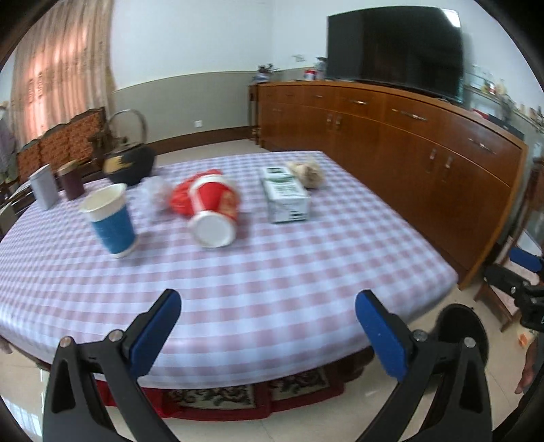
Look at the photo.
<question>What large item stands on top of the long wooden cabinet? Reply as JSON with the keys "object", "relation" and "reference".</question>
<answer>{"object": "television", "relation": "on", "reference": "wooden cabinet"}</answer>
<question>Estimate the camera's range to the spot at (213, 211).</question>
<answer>23 centimeters</answer>
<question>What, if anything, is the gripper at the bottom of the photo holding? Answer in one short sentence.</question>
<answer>The gripper is not holding anything.</answer>
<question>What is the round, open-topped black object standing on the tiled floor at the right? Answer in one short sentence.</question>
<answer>It looks like a waste bin.</answer>
